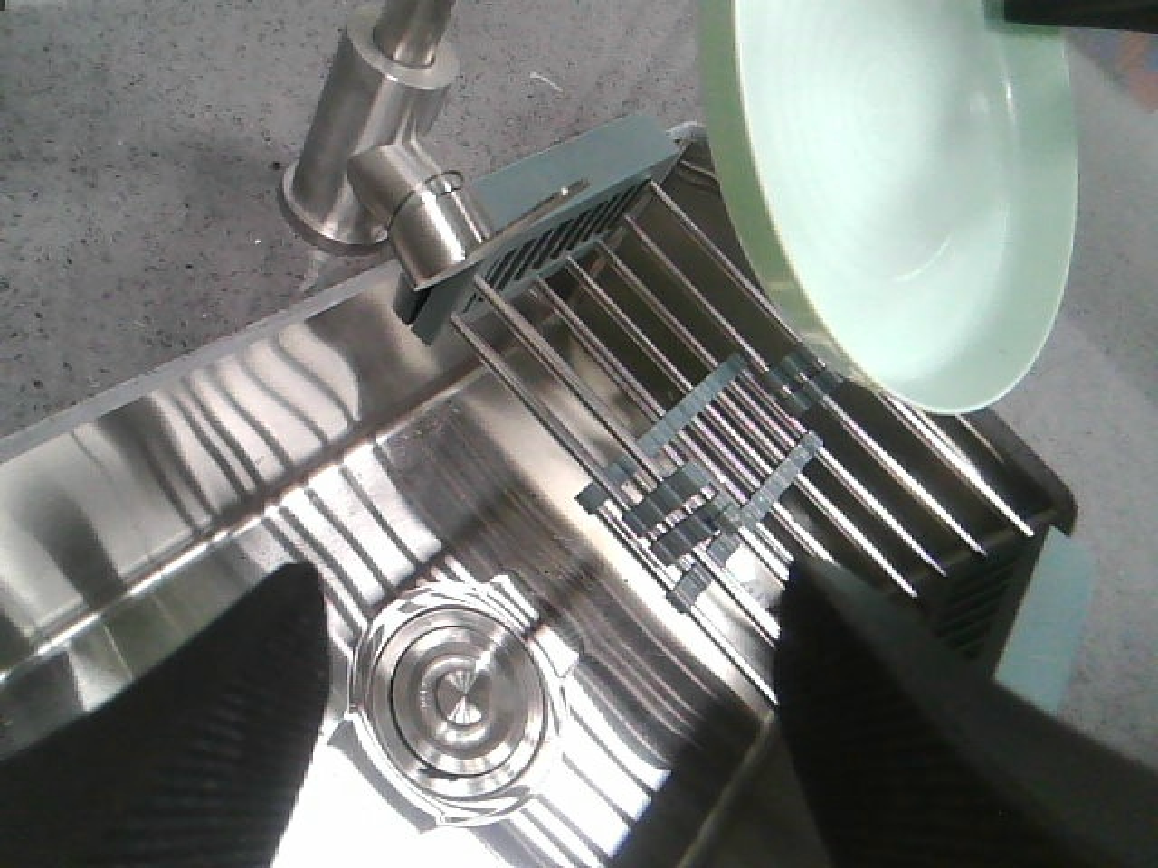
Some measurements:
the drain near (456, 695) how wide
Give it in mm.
About 122 millimeters
